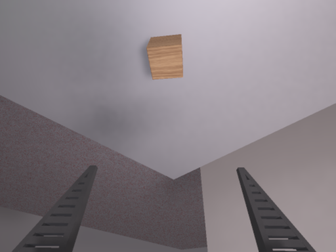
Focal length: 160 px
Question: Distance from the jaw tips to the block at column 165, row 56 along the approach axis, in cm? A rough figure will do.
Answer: Roughly 18 centimeters.

